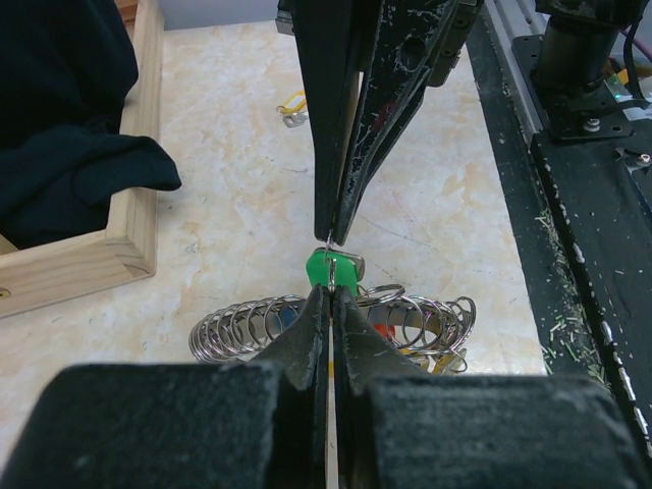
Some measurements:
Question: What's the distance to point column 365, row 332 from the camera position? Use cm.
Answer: 9.9 cm

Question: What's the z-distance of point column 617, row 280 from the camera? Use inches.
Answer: 10.8 in

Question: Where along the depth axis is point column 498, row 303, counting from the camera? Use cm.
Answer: 27.8 cm

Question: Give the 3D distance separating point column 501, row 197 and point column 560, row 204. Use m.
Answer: 0.046 m

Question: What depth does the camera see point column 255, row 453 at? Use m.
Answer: 0.030 m

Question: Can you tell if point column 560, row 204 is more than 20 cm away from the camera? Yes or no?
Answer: yes

